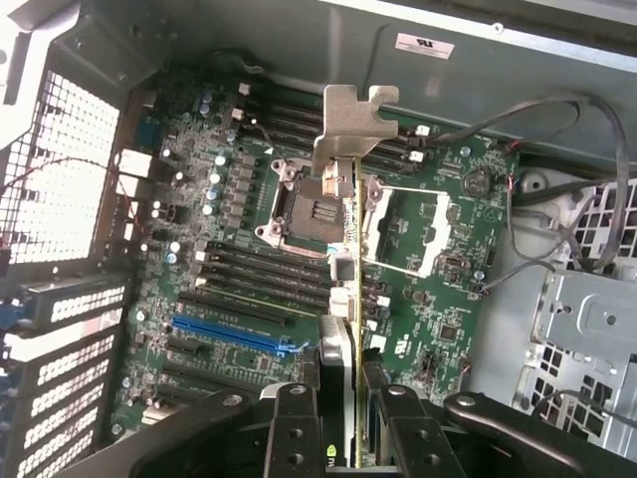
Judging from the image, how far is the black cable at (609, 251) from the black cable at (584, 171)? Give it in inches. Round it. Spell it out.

Five inches.

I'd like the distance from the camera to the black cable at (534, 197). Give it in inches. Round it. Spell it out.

Thirteen inches.

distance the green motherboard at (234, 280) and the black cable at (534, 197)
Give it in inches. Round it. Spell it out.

Ten inches.

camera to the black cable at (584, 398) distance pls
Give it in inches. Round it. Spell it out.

Ten inches.

